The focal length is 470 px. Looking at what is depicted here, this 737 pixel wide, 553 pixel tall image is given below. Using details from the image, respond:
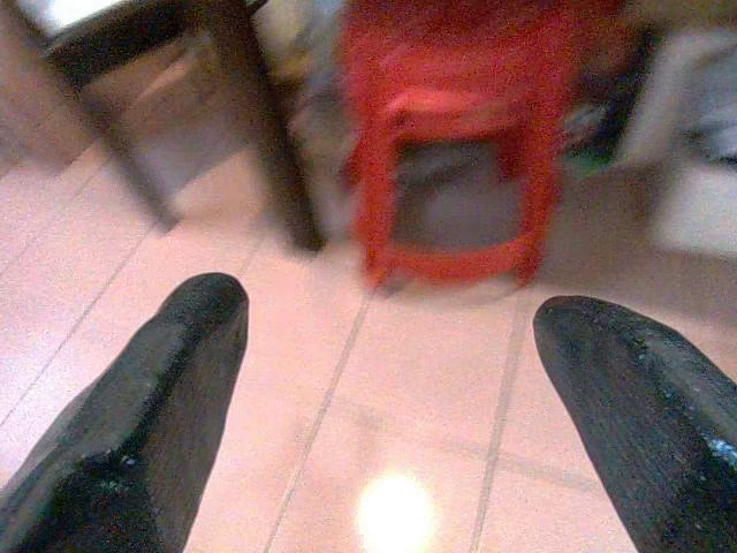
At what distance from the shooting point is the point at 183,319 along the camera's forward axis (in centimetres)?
7.6

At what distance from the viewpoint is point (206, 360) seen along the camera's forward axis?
0.075 m

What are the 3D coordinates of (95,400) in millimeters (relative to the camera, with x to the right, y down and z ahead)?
(-37, 16, 61)

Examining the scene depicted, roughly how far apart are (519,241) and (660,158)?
1.520 ft

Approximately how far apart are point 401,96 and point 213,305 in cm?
59.7

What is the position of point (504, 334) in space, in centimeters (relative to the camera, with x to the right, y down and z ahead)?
(24.0, 10.8, 86.3)

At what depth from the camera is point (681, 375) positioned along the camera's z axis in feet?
0.212

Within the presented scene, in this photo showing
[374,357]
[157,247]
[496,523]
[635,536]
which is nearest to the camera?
[635,536]

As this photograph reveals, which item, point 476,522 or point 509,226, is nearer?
point 476,522

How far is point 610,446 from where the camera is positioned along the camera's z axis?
7.7 cm

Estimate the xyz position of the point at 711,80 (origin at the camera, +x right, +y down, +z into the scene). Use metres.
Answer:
(0.570, -0.333, 0.791)

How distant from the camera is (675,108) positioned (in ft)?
2.976

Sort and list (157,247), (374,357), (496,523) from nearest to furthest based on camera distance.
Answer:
(496,523), (374,357), (157,247)

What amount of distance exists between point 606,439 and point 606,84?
3.377ft

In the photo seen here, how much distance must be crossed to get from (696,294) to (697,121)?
1.018 feet

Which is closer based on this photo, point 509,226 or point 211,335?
point 211,335

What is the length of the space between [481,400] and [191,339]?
0.791 m

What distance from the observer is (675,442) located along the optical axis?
62 millimetres

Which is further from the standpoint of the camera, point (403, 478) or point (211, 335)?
point (403, 478)

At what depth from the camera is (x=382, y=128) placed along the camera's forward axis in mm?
702

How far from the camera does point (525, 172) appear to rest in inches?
29.53

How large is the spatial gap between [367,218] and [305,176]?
0.152 m

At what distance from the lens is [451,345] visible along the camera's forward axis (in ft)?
2.841
